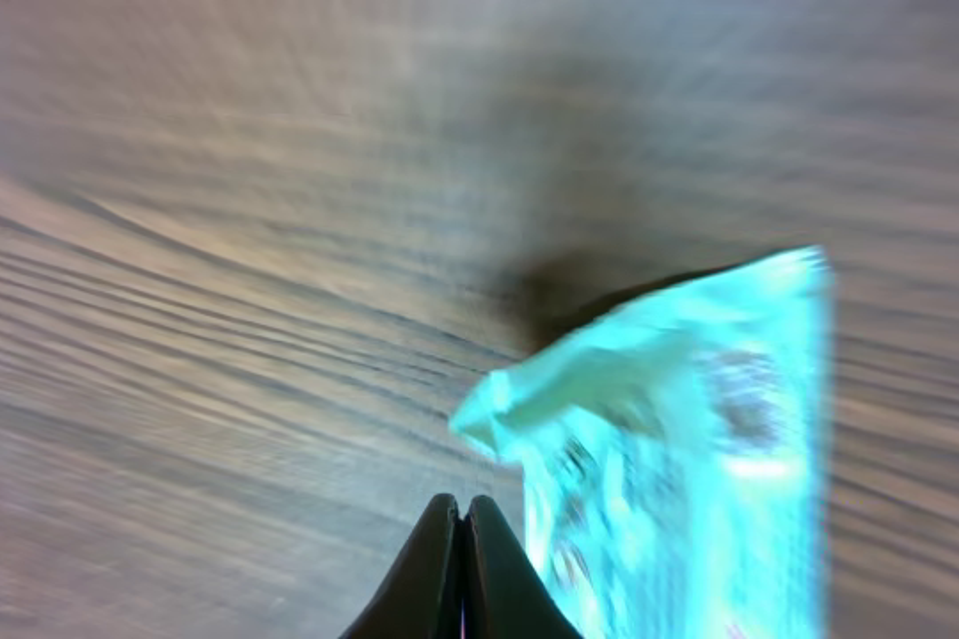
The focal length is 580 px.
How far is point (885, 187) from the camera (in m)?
0.12
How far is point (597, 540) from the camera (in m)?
0.15
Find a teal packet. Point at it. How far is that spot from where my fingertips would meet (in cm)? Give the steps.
Where the fingertips would meet: at (459, 528), depth ≈ 9.5 cm
Teal packet: at (656, 423), depth ≈ 13.8 cm
Forward = object depth - fingertip depth = 13.8 - 9.5 = 4.3 cm
Right of the fingertips ≈ 4.7 cm
Down from the fingertips ≈ -0.9 cm
Total distance = sqrt(forward^2 + right^2 + down^2) = sqrt(4.3^2 + 4.7^2 + (-0.9)^2) = 6.4 cm
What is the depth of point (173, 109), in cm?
14.3
